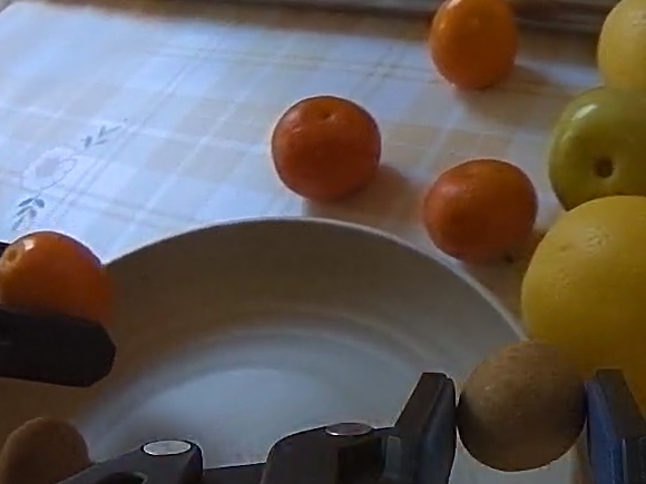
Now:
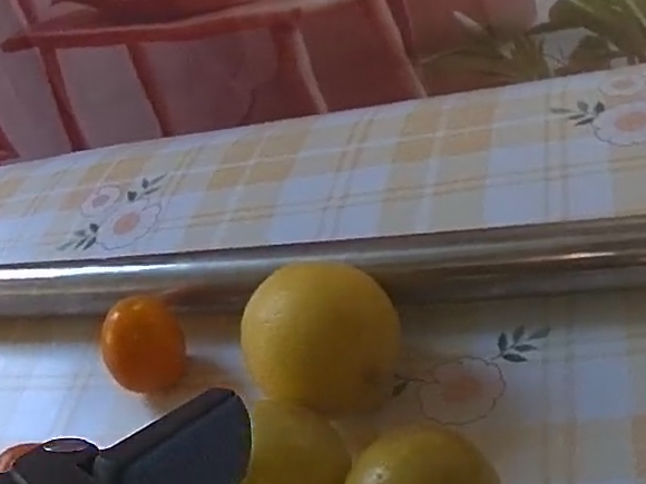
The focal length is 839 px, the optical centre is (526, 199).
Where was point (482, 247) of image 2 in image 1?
out of view
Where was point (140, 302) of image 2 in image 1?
out of view
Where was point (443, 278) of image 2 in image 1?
out of view
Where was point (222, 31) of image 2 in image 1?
out of view
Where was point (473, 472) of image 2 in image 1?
out of view
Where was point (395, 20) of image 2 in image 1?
out of view
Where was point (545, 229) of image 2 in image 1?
out of view
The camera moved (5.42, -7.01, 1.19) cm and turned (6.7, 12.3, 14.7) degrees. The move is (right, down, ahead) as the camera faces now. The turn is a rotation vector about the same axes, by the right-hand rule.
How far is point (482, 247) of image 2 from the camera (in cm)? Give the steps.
Same point in image 1: out of view, so can't triangulate
Depth ≈ 31.2 cm
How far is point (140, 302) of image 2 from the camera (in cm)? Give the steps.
Same point in image 1: out of view, so can't triangulate
Depth ≈ 31.1 cm
